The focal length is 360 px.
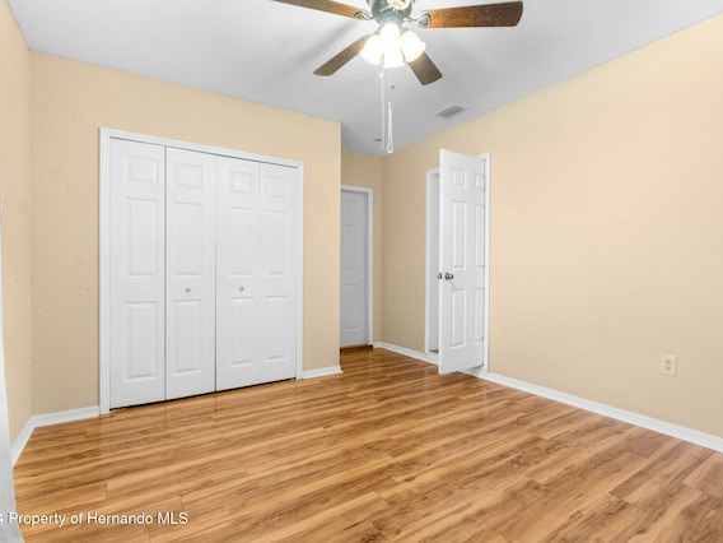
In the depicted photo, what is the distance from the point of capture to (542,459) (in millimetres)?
2041

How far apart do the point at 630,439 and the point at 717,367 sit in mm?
665

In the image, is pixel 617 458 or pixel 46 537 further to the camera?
pixel 617 458

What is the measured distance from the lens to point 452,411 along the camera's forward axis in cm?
274

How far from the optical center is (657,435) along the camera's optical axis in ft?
7.67

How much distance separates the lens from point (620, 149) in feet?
8.52

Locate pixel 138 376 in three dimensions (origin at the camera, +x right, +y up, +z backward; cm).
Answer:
(-174, -82, -284)

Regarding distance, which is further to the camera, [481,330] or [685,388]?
[481,330]

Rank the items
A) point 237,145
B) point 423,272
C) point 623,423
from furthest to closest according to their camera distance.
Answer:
1. point 423,272
2. point 237,145
3. point 623,423

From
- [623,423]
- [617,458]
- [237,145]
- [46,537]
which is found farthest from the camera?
[237,145]

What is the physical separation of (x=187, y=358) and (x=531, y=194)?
3264 millimetres

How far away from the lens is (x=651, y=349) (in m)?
2.46

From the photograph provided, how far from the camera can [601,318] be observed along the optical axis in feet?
8.87

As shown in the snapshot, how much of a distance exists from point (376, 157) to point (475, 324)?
8.90ft

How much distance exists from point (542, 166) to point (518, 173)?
23 centimetres

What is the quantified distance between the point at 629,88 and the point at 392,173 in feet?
8.99

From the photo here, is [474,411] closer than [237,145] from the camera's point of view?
Yes

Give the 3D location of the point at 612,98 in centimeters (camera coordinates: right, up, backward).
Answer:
(184, 126, -263)

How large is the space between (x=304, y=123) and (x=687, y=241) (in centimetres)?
320

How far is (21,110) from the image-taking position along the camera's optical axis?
231 centimetres

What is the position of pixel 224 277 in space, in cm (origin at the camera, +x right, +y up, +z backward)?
(-120, -5, -318)

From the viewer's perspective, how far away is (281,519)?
1.56 meters

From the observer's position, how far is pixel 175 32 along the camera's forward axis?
7.66 ft
